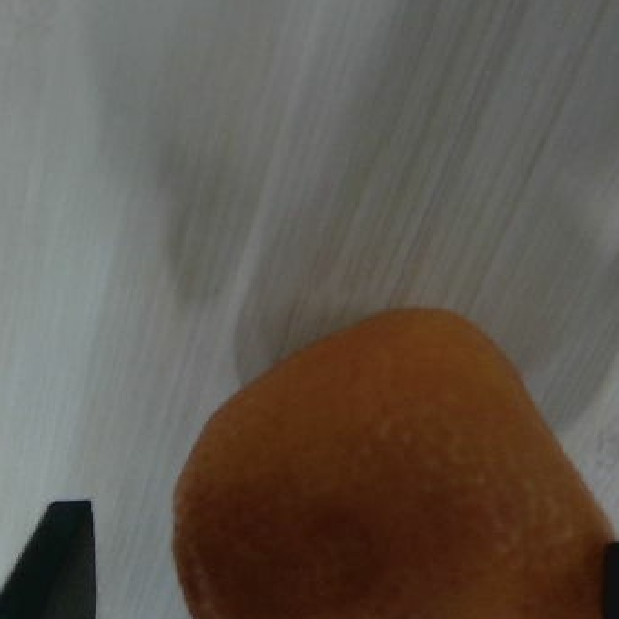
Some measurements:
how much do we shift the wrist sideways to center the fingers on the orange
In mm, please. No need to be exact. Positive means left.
-6
